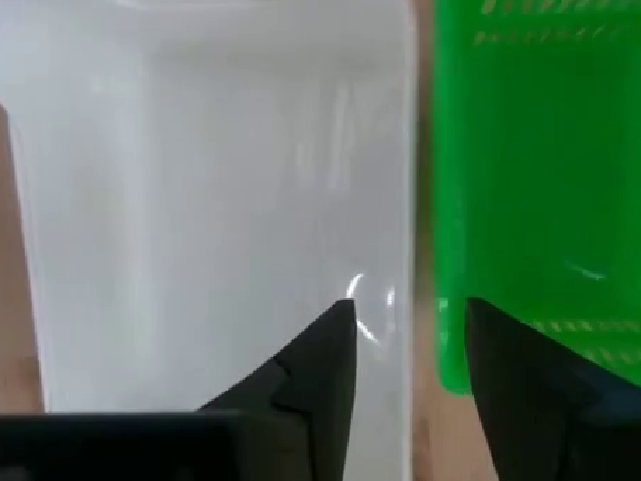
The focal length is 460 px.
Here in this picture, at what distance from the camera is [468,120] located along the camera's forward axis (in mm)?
212

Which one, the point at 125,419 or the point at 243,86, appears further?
the point at 243,86

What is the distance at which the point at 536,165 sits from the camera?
0.685 ft

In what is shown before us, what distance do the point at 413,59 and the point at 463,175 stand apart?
5.9 cm

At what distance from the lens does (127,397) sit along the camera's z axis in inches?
10.62

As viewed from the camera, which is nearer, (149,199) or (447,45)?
(447,45)

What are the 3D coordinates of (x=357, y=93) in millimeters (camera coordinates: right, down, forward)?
(18, -71, 220)

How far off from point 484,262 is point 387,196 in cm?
5.9

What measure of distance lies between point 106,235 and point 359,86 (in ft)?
0.508

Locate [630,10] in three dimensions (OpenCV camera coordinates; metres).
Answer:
(0.123, -0.091, 0.168)

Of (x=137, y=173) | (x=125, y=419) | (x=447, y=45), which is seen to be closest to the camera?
(x=125, y=419)

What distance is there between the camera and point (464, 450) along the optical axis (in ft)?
0.786

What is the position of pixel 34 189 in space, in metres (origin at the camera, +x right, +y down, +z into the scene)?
(-0.151, -0.027, 0.259)

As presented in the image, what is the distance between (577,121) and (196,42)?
188 mm

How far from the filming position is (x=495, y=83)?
0.679 ft

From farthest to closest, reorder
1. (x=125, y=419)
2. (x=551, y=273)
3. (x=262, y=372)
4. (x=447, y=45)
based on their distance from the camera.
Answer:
(x=551, y=273), (x=447, y=45), (x=262, y=372), (x=125, y=419)

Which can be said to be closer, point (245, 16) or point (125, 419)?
point (125, 419)

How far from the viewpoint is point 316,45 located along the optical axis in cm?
22.1

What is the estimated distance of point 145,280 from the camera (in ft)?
0.839

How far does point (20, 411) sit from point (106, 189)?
142 millimetres

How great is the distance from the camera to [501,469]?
0.080 metres

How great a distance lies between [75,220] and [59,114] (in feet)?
0.180

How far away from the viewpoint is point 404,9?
0.210 metres
